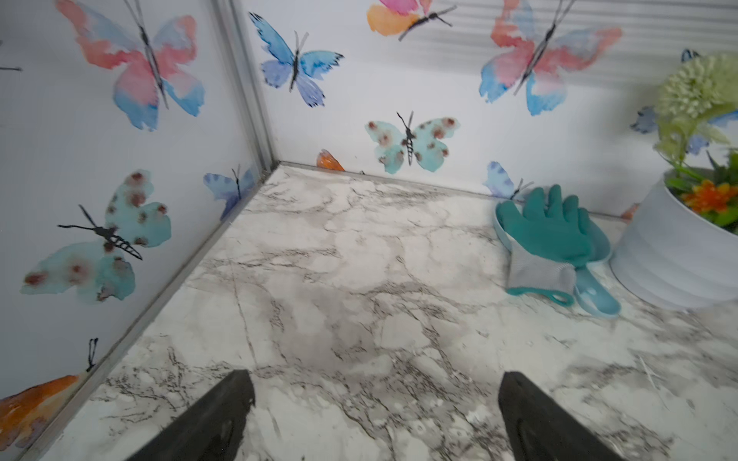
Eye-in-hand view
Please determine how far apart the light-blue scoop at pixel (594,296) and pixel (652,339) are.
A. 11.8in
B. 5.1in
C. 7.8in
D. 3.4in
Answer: D. 3.4in
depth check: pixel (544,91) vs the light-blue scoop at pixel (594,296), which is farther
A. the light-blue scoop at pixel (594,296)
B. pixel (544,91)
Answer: B. pixel (544,91)
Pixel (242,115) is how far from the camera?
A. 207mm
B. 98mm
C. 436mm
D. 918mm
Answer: C. 436mm
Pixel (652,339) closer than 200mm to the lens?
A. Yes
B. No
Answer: B. No
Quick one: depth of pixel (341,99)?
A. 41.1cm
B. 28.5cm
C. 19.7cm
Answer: A. 41.1cm
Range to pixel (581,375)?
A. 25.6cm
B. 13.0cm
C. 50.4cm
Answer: A. 25.6cm
